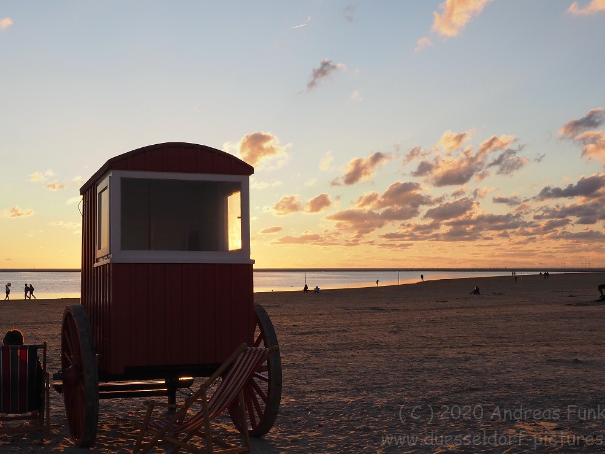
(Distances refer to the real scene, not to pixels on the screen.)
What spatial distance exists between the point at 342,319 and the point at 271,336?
56.0 ft

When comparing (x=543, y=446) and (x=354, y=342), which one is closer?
(x=543, y=446)

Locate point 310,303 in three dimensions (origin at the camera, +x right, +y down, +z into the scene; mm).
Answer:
(444, 4351, 35594)

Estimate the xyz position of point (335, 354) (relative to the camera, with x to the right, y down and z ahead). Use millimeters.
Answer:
(706, 2738, 13495)

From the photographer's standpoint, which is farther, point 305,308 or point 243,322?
point 305,308

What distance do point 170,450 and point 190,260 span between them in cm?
197

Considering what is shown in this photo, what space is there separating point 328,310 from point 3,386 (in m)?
23.6

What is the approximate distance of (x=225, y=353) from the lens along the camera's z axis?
669cm

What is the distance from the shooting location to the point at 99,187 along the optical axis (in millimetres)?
7125

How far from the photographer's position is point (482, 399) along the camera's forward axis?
342 inches

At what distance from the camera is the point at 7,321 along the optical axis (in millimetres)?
24076

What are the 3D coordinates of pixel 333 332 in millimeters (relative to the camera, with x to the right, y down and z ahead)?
(916, 3093, 18532)

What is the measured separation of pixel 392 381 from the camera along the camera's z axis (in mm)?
10155

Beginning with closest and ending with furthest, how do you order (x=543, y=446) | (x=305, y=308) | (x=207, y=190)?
(x=543, y=446), (x=207, y=190), (x=305, y=308)

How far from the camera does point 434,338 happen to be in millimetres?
16373

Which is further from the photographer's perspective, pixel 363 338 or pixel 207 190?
pixel 363 338

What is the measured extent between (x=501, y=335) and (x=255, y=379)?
10.8 meters

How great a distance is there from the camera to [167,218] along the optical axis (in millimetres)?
7876

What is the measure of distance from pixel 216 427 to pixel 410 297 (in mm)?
36321

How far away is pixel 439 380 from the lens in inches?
401

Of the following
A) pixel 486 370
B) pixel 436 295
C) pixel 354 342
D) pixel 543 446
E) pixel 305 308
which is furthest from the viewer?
pixel 436 295

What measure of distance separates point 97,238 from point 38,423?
2100mm

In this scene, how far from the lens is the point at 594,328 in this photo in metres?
18.0
